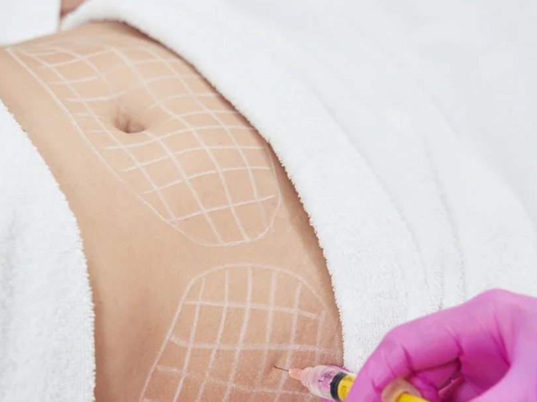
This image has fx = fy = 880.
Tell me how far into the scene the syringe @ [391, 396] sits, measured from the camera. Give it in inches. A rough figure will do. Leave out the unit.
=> 19
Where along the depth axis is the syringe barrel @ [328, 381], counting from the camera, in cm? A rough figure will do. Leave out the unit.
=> 54
